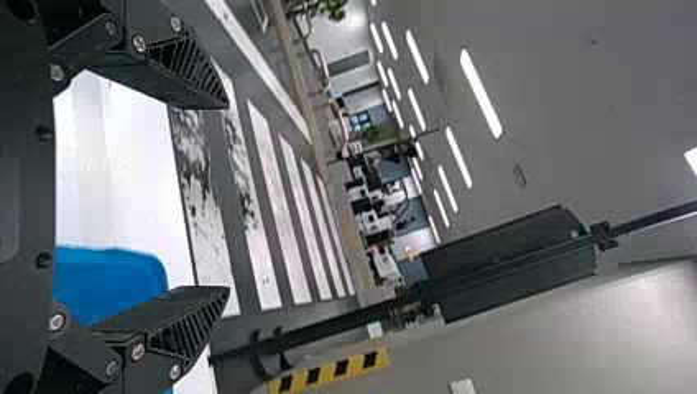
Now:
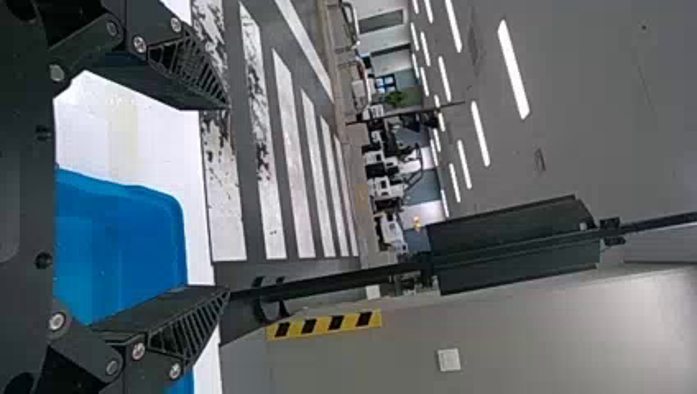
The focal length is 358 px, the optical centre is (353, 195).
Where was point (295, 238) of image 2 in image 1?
[288, 285]
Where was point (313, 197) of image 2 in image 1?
[302, 240]
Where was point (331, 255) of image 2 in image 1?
[327, 297]
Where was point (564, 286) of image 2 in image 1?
[567, 297]
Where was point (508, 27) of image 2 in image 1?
[470, 54]
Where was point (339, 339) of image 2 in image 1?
[347, 384]
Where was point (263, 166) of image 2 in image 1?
[249, 215]
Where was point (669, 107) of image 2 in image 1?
[631, 111]
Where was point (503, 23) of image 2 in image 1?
[465, 51]
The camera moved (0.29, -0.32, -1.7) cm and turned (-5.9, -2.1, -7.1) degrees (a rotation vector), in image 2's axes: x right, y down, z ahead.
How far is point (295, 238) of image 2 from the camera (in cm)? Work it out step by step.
Same point in image 1: (288, 285)
Lens distortion: small
With the camera's turn undone = (288, 285) rotated by (5.9, 2.1, 7.1) degrees = (294, 239)
Shift in x = 294 - 295 = -1 px, too small to triangulate
Estimated depth ≈ 335.4 cm
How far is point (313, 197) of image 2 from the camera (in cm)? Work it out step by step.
Same point in image 1: (302, 240)
Lens distortion: small
With the camera's turn undone = (302, 240) rotated by (5.9, 2.1, 7.1) degrees = (313, 197)
Shift in x = 313 - 313 = 0 px, too small to triangulate
Estimated depth ≈ 424.8 cm
